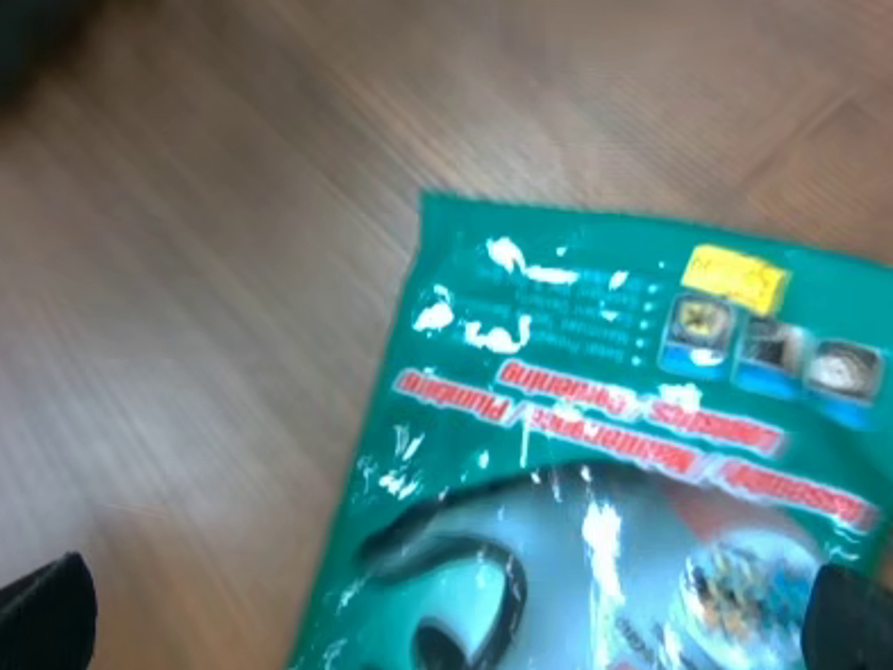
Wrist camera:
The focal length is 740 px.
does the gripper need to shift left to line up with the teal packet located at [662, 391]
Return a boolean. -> False
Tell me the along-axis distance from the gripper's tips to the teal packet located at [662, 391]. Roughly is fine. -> 9 centimetres.
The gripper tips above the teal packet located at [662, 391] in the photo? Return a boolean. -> False.
